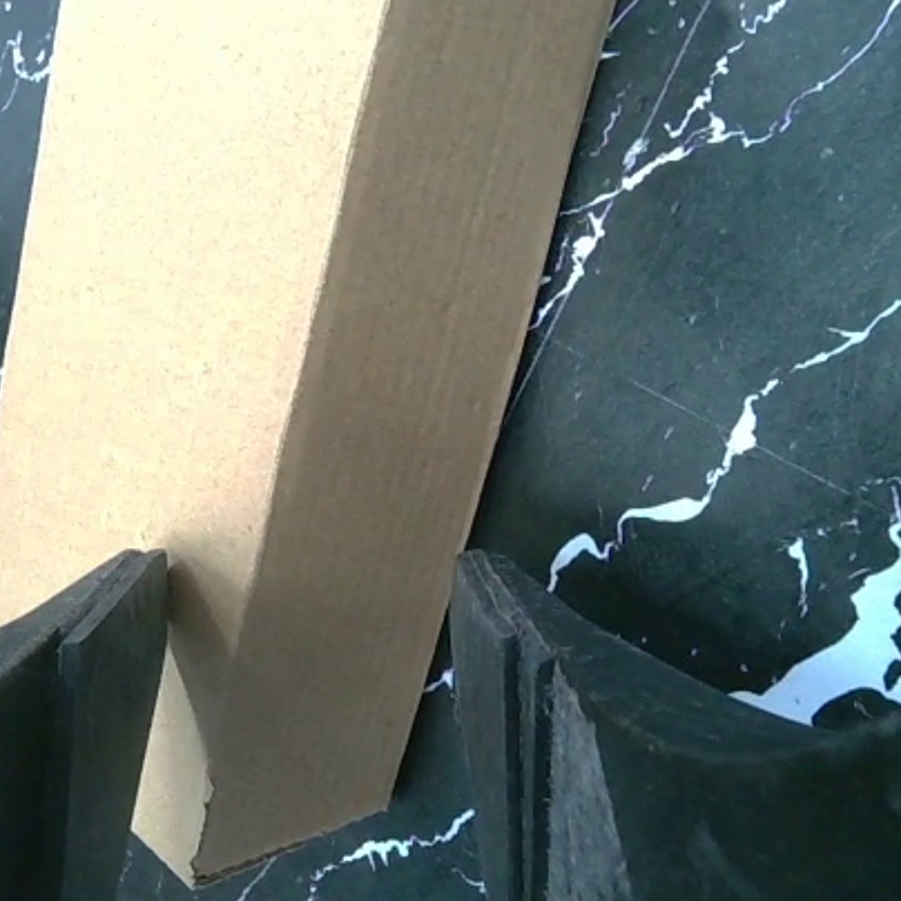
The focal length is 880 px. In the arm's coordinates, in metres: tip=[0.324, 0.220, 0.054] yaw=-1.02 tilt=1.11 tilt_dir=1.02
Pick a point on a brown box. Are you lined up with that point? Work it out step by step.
Brown box: at (313, 123)
Spot straight below the gripper: (308, 566)
Error right in the image: about 0.018 m
Error up in the image: about 0.065 m
Image right, in the arm's axes = (cos(yaw), sin(yaw)) = (cos(-1.02), sin(-1.02)) = (0.523, -0.852)
Image up, in the arm's axes = (-sin(yaw), cos(yaw)) = (0.852, 0.523)
Move = error right * image right + error up * image up = 0.018 * (0.523, -0.852) + 0.065 * (0.852, 0.523) = (0.065, 0.019) m
New position = tip + move = (0.324, 0.220) + (0.065, 0.019) = (0.389, 0.239) m
Length of the move = sqrt(0.065^2 + 0.019^2) = 0.068 m
Lined up (within 0.02 m)? 0.068 >= 0.02, so no
